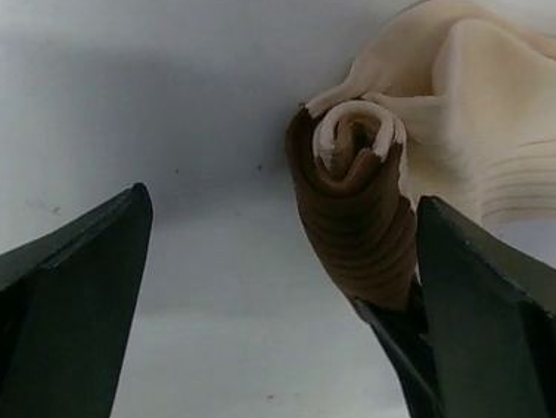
Is the target, the cream sock near (530, 124), left or right of where the fingers are?
right

In the approach direction, what's the distance between the fingertips and the cream sock near (530, 124)?
roughly 5.4 cm

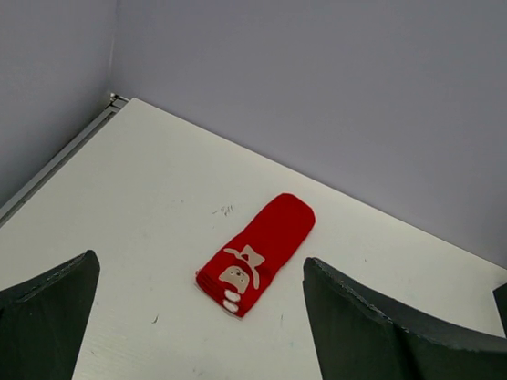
Is the target, the red sock near (236, 277), left or right of where the fingers are?
right

In the approach direction, what's the distance between the fingertips and the red sock near (236, 277)?
roughly 16.7 cm

